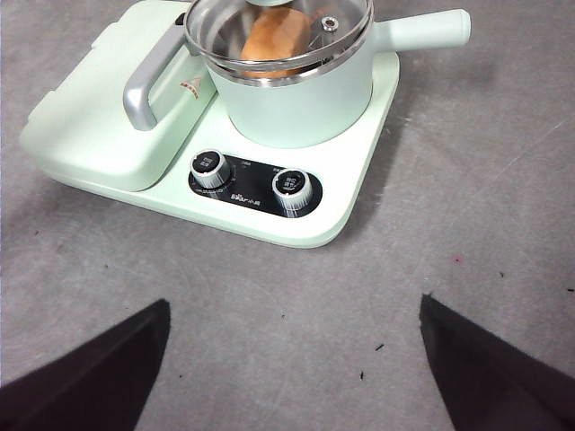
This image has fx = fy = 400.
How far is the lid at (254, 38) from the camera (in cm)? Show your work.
Physical size ~ 14.3 cm
Endpoints: (189, 38), (356, 38)
Size in pixels = 356 - 189 = 167 px
Depth = focal length * physical size / size in pixels = 400 * 14.3 / 167 = 34.3 cm
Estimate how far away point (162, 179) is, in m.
0.399
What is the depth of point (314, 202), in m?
0.356
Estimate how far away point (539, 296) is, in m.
0.338
